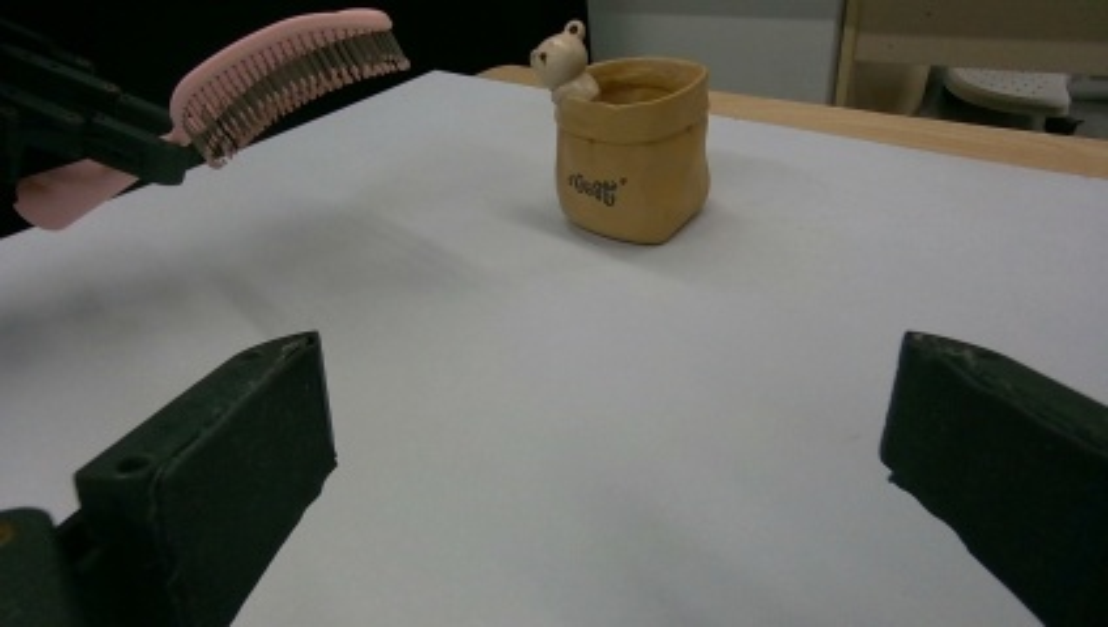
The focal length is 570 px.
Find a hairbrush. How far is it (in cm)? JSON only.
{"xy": [280, 71], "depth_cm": 26.9}
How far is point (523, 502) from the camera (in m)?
0.194
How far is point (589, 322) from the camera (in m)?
0.263
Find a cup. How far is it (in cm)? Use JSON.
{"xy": [633, 150], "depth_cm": 27.0}
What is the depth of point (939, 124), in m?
0.404
